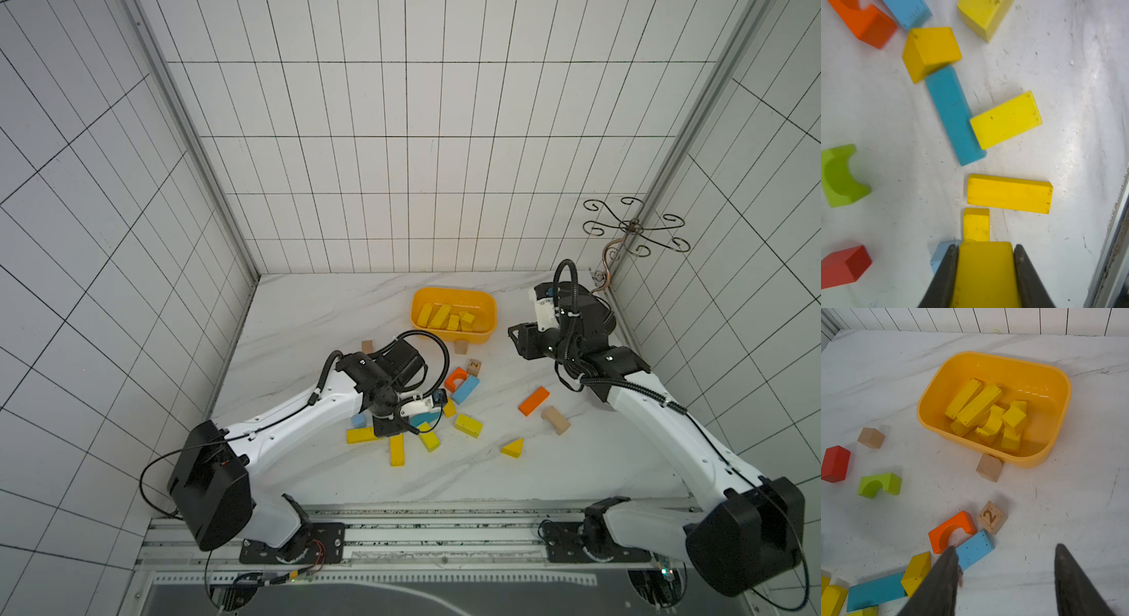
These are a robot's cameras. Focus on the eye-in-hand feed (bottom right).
Prompt: Give me the side offset to the orange arch block located at <949, 528>, measured from the fingertips. Give it in cm. Format: JSON Positive means right.
Response: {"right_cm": -8.2}

Prompt: Give me the side offset to the small plain-wood cube located at <991, 517>, measured from the fingertips. Give it in cm. Format: JSON Use signs: + is right.
Response: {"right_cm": -2.0}

Prompt: Depth estimate for the small plain-wood cube located at <991, 517>, please. Give it in cm. Format: JSON
Response: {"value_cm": 29.1}

